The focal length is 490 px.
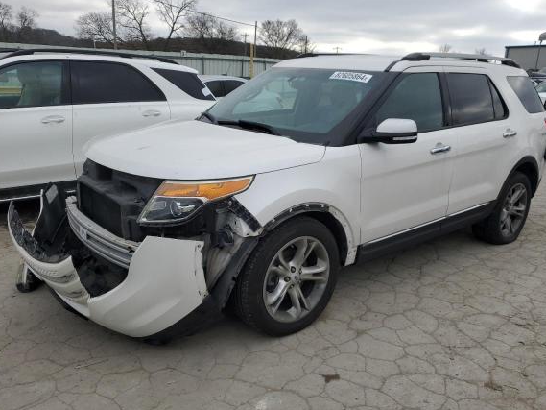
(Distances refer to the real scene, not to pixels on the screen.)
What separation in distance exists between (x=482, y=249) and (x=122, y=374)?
375cm

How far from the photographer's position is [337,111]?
352cm

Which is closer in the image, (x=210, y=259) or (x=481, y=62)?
(x=210, y=259)

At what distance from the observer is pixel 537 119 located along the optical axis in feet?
16.6

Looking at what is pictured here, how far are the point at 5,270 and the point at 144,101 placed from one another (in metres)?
2.62

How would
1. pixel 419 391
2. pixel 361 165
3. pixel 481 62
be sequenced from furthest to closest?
pixel 481 62
pixel 361 165
pixel 419 391

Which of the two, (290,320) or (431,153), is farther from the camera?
(431,153)

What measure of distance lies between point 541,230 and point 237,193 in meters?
4.45

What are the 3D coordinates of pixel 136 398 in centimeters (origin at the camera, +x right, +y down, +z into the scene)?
(-73, 105, 265)

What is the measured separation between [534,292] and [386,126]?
6.76ft

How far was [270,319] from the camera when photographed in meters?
3.05

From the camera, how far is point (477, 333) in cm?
338

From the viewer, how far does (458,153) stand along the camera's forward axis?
4090mm

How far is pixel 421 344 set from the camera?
323cm

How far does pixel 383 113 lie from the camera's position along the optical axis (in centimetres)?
353

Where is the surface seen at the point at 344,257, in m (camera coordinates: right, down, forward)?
(0.50, 0.37, 3.46)

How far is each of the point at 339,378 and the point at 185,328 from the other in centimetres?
94

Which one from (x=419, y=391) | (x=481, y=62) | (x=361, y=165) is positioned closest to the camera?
(x=419, y=391)

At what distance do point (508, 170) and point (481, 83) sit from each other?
0.88 metres

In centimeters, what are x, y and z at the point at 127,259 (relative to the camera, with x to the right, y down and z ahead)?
(-82, 31, 276)

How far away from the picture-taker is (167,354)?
3.04 meters

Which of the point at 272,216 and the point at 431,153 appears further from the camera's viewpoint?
the point at 431,153

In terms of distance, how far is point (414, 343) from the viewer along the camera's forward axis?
128 inches
